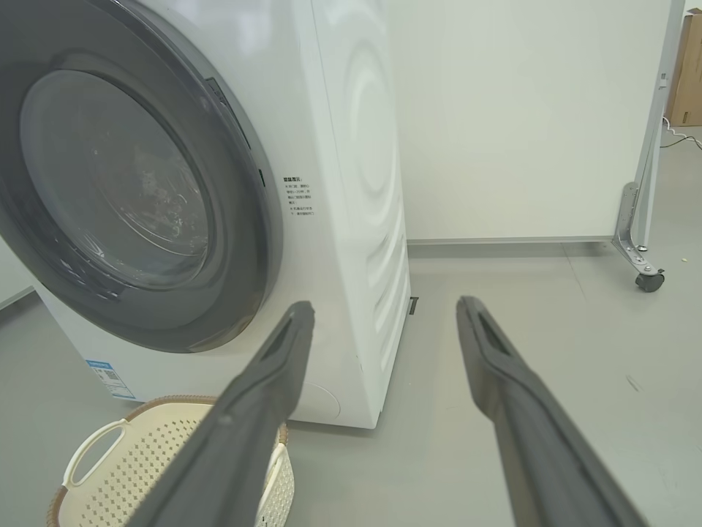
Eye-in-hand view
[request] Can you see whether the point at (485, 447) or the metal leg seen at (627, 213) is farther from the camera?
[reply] The metal leg seen at (627, 213).
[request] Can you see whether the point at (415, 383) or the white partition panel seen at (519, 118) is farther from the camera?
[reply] The white partition panel seen at (519, 118).
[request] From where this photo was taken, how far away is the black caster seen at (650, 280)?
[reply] Approximately 808 millimeters.
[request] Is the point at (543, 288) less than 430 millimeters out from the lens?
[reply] No.
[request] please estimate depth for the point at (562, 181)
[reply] Approximately 912 millimeters.
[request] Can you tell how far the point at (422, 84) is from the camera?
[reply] Approximately 885 millimeters.
